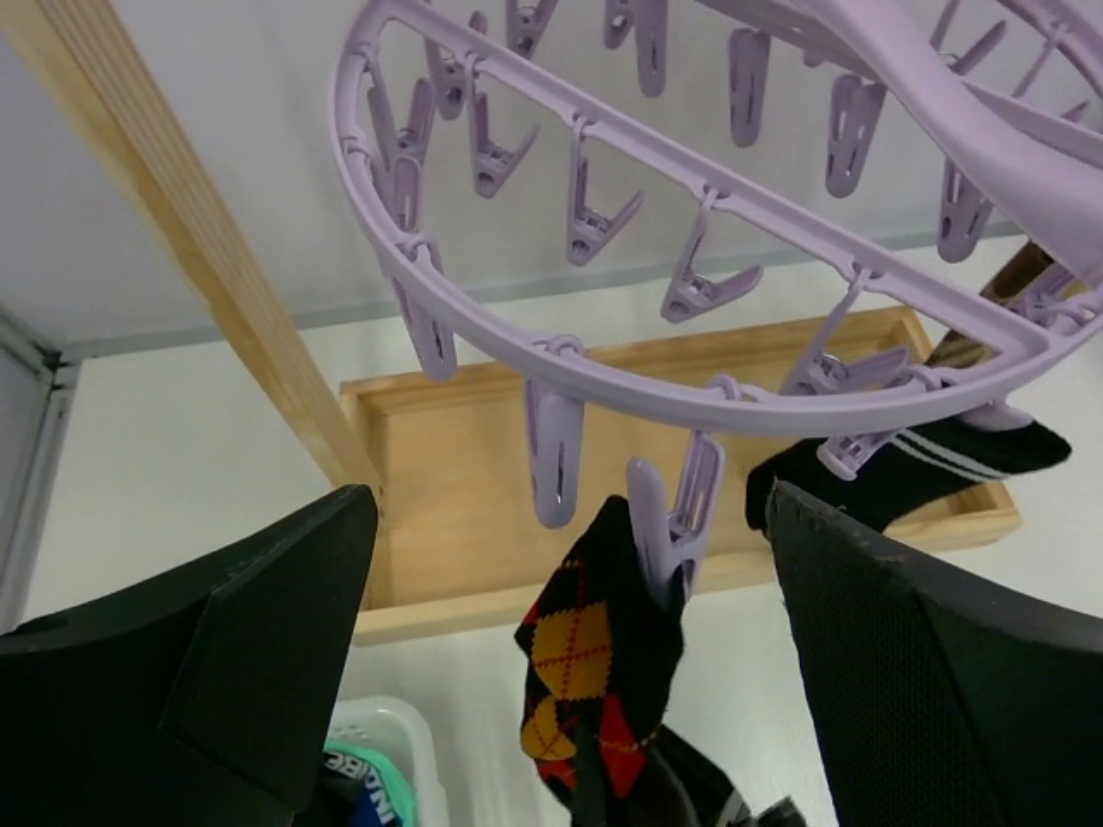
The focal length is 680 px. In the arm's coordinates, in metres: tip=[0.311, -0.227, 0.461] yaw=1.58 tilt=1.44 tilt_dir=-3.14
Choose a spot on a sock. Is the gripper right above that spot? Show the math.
Sock: at (598, 645)
Going straight down, the gripper lands at: (567, 628)
Gap right in the image ≈ 0.011 m
Gap up in the image ≈ -0.005 m
Image right, in the arm's axes = (cos(yaw), sin(yaw)) = (cos(1.58), sin(1.58)) = (-0.009, 1.000)
Image up, in the arm's axes = (-sin(yaw), cos(yaw)) = (-1.000, -0.009)
Move = gap right × image right + gap up × image up = 0.011 × (-0.009, 1.000) + (-0.005) × (-1.000, -0.009) = (0.005, 0.011) m
New position = tip + move = (0.311, -0.227) + (0.005, 0.011) = (0.316, -0.216) m
Length of the move = √(0.005² + 0.011²) = 0.012 m
Lined up (within 0.02 m)? 0.012 < 0.02, so yes
